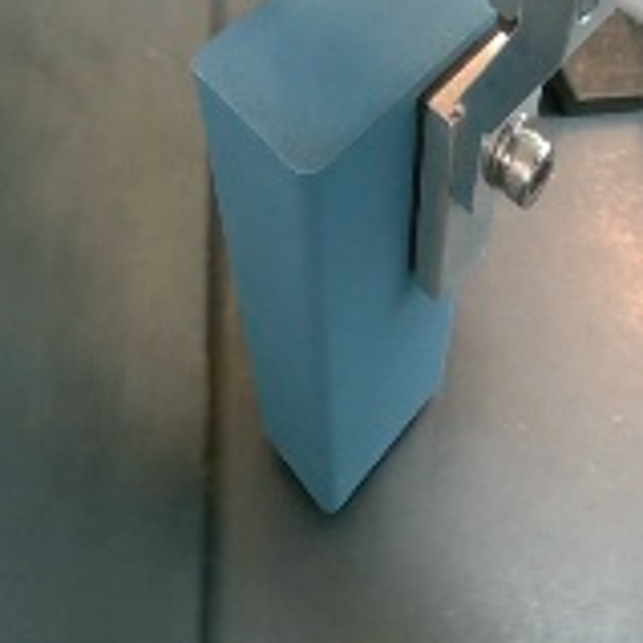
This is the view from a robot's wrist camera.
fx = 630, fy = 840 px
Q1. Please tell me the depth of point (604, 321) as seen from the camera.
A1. 0.213 meters

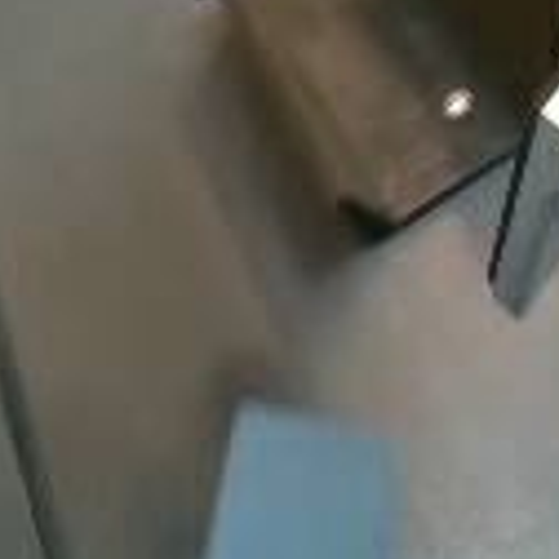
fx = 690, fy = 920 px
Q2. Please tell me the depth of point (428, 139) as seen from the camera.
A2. 0.284 meters

